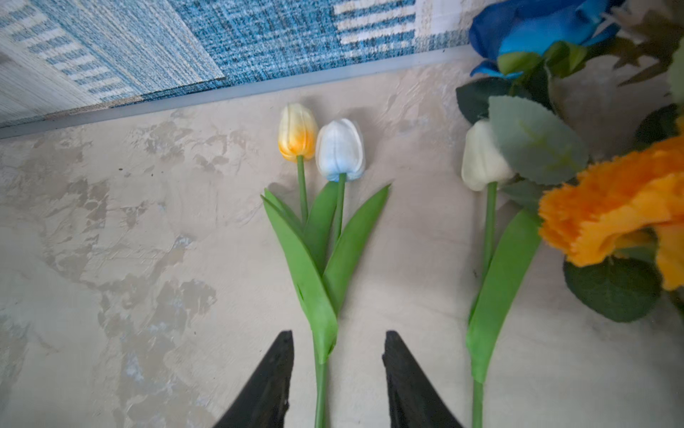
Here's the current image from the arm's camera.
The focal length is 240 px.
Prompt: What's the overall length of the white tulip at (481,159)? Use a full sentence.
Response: A ruler laid along the white tulip at (481,159) would read about 0.034 m.

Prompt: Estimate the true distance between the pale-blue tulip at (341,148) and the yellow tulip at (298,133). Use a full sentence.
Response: The pale-blue tulip at (341,148) and the yellow tulip at (298,133) are 0.040 m apart.

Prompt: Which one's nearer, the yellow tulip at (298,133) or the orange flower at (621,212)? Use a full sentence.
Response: When the yellow tulip at (298,133) and the orange flower at (621,212) are compared by distance to the camera, the closer is the orange flower.

